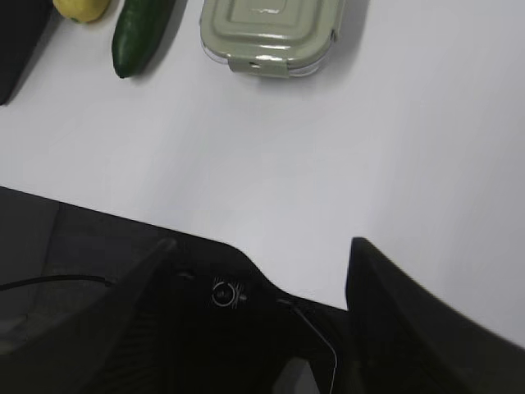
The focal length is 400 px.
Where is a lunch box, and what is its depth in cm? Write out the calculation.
Position in the image: (267, 33)
Opposite edges: (201, 39), (335, 39)
Apparent span = 335 - 201 = 134 px
True span: about 9.9 cm
Distance from the camera = focal length * true span / apparent span = 400 * 9.9 / 134 = 29.6 cm
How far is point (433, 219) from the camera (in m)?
0.296
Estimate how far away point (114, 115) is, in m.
0.371
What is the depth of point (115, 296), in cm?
8.6
